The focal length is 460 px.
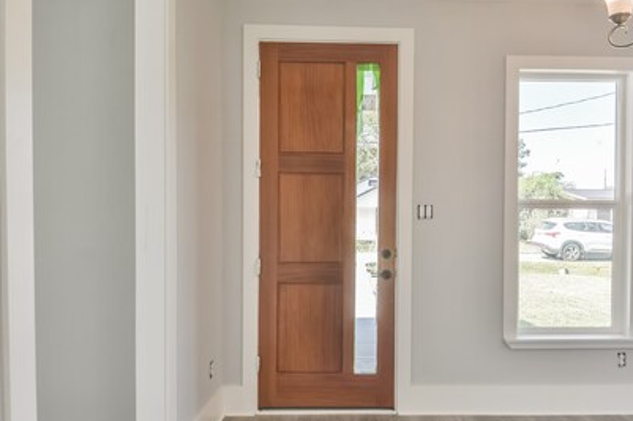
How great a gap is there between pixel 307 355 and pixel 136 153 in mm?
1701

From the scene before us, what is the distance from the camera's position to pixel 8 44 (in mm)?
1217

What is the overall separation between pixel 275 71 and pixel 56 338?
1978mm

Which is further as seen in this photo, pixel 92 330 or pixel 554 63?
pixel 554 63

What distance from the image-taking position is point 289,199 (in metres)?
3.12

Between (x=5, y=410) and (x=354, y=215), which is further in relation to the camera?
(x=354, y=215)

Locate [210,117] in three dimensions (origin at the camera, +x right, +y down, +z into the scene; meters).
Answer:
(-0.61, -0.55, 2.83)

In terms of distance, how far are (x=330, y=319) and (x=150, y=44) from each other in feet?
6.29

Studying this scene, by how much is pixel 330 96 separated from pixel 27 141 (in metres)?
2.08

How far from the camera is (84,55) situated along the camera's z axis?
90.3 inches

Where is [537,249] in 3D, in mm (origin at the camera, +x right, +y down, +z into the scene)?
(1526, 271, 3048)

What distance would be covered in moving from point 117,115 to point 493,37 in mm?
2313

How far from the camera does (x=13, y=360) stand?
47.6 inches

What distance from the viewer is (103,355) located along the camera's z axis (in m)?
2.27

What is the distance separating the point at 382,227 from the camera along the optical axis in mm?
3067

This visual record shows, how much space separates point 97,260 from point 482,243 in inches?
88.1

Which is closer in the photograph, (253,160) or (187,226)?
(187,226)

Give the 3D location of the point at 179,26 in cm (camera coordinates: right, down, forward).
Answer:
(-65, -88, 234)

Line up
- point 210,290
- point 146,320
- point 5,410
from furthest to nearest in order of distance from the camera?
point 210,290, point 146,320, point 5,410

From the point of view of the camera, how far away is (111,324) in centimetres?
228

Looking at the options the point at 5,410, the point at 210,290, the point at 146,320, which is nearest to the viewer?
the point at 5,410

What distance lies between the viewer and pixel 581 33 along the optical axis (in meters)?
2.95

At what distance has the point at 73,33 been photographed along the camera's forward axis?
2.30 m
